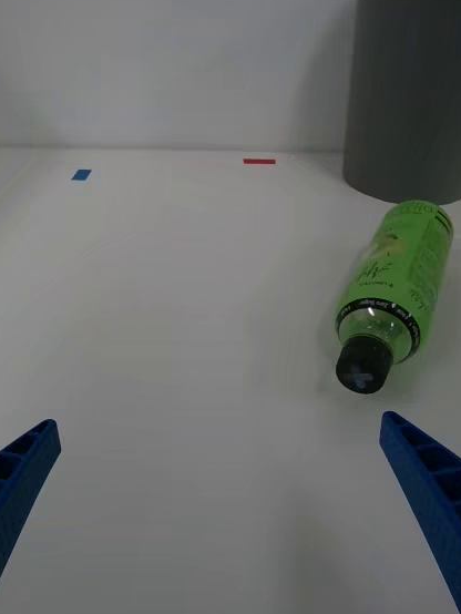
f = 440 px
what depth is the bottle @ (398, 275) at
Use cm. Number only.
29.4
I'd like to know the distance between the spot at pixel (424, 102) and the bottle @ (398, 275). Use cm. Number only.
25.7
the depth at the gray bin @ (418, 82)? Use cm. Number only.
43.7
